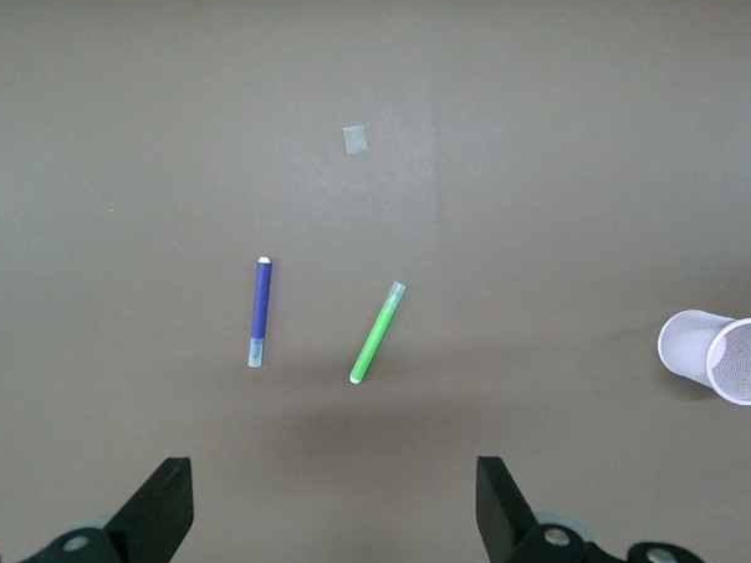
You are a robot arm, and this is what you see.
Switching this landscape shot to portrait by rotating it 90 degrees to the right, is the purple pen near [264, 265] above or below the green pen near [379, 327]?
Answer:
Above.
Someone told to hand over the right one of the purple pen near [264, 265] and the green pen near [379, 327], as seen in this photo, gives the purple pen near [264, 265]. Was that wrong?
Answer:
Yes.
